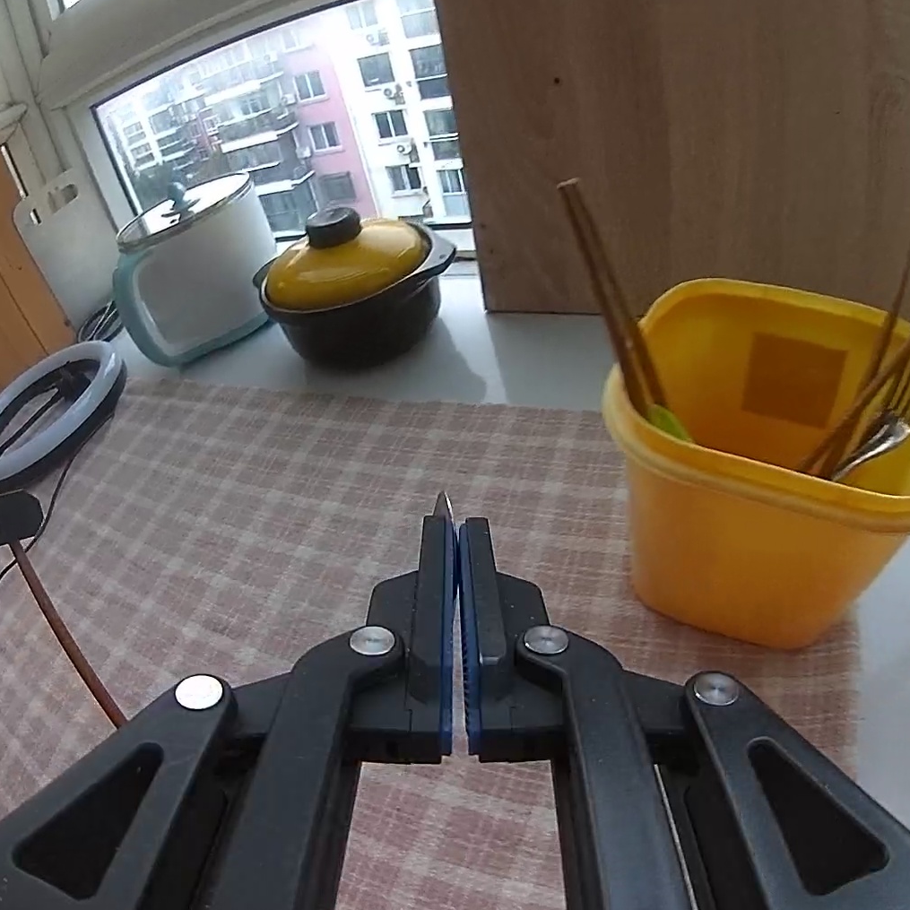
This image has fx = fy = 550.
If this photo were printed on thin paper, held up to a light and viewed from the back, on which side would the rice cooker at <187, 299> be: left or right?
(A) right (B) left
(A)
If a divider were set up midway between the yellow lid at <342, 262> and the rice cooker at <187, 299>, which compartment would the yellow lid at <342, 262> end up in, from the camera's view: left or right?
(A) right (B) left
(A)
